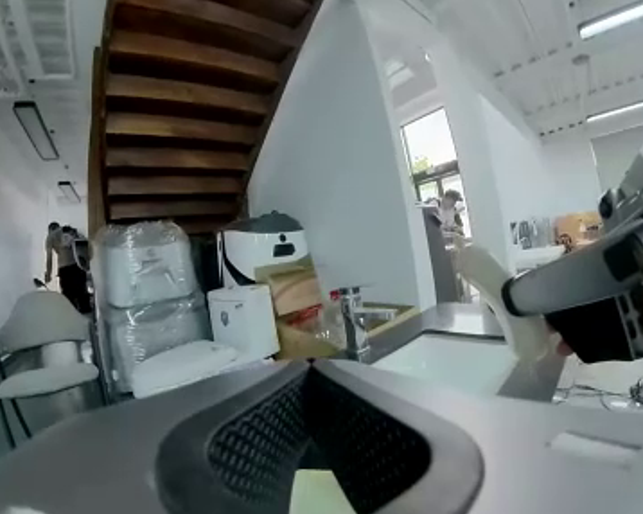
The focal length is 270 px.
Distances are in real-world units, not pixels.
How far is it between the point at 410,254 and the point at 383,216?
0.837ft

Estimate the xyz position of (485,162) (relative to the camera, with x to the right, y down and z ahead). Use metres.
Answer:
(1.204, -0.661, 1.738)

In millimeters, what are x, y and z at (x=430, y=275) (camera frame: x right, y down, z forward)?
(652, 120, 1585)

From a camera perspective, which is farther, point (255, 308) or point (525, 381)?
point (255, 308)

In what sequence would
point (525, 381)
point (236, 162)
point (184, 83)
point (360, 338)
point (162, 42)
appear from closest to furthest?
point (525, 381)
point (360, 338)
point (162, 42)
point (184, 83)
point (236, 162)

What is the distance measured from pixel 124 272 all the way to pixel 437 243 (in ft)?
6.688

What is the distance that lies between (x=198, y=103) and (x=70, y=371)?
1.745 m

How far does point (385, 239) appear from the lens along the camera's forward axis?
4.858 ft

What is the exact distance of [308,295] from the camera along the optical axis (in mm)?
1489

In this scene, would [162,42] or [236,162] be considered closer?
[162,42]

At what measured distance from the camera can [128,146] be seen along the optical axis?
166.9cm

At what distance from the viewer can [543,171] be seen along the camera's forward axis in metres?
4.963

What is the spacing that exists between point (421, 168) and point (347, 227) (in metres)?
4.304

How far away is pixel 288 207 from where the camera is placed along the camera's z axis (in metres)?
2.064

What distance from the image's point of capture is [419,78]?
11.564 ft

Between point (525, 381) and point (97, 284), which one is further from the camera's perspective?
point (97, 284)

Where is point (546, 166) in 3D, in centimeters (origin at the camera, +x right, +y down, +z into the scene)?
(509.4, -190.0, 491.2)

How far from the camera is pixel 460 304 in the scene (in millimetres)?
985

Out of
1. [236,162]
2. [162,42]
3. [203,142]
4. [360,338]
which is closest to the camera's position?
[360,338]

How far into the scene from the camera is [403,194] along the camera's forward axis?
53.55 inches

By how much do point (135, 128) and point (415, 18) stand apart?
217.7cm

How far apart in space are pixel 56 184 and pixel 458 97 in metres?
5.243

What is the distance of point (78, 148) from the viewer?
2.667 metres
